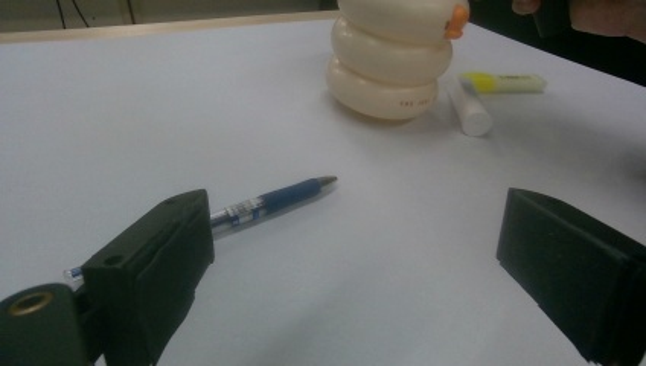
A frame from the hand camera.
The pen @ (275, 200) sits 20cm from the camera.
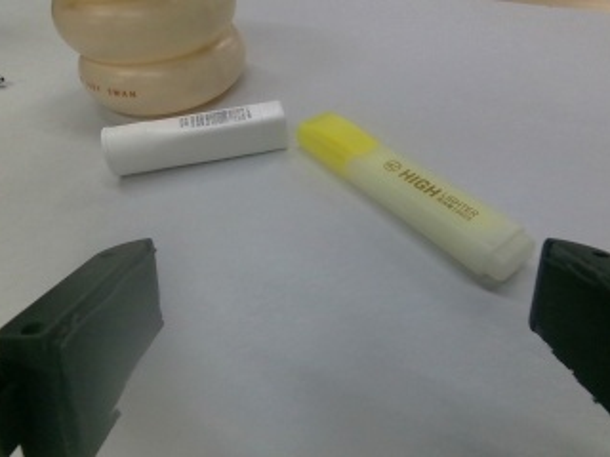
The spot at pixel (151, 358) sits 14cm from the camera.
